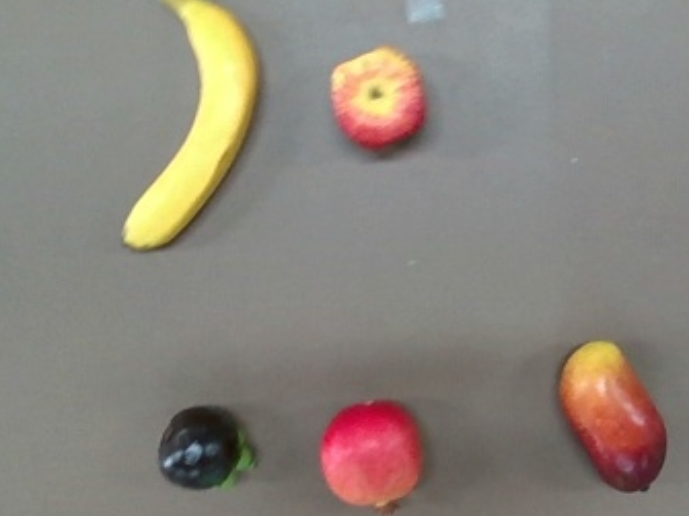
- Is pulling the banana to the right in the photo a way to move it away from the apple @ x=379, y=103?
- No.
- From which side of the photo should a sideways-moving cover start so that the banana stays visible longer than the apple, left or right?
- Right.
